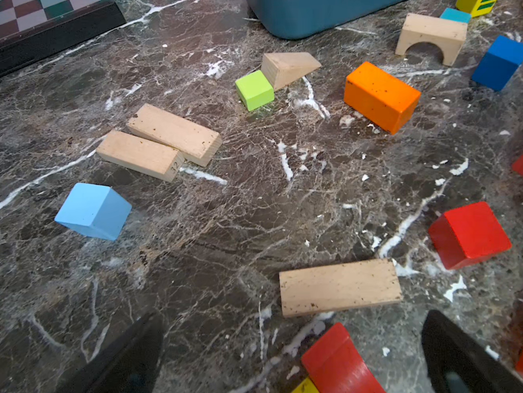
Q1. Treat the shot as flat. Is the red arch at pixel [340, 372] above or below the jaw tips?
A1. Below.

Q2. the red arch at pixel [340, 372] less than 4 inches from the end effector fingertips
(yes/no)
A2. Yes.

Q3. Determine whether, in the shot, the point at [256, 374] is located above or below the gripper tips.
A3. Below.

